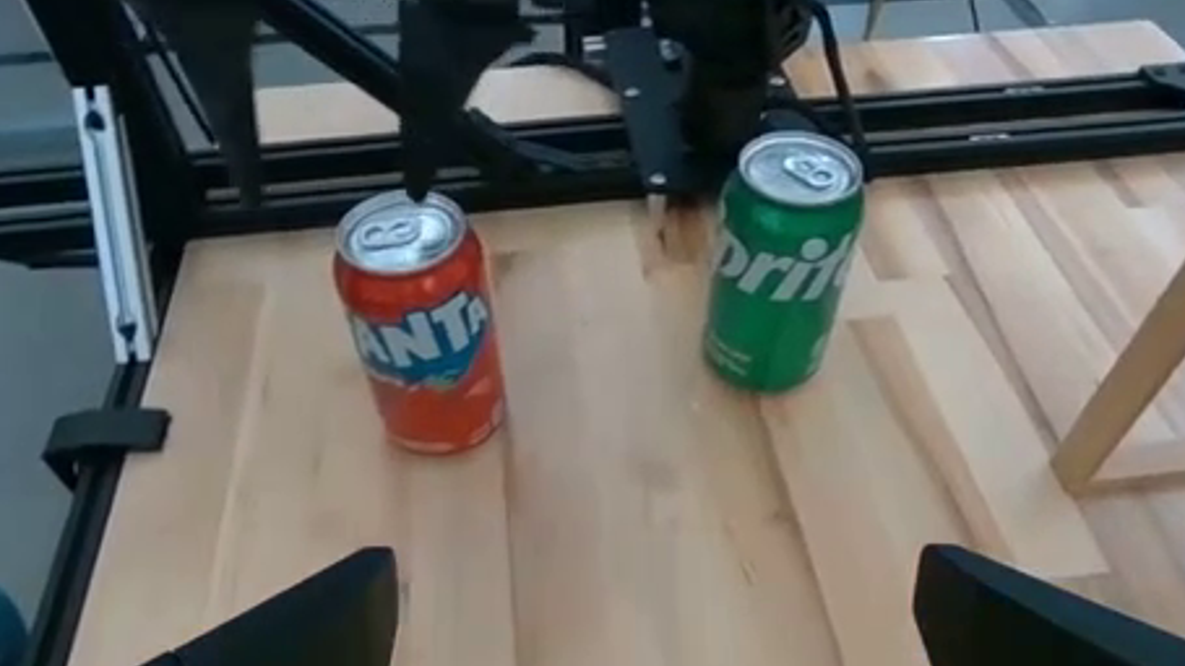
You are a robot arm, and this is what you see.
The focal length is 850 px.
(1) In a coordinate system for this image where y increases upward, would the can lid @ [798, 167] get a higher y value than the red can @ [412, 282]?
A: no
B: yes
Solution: B
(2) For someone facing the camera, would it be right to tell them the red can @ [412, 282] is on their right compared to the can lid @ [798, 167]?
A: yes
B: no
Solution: A
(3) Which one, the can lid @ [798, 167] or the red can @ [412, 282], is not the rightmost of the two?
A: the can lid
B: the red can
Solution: B
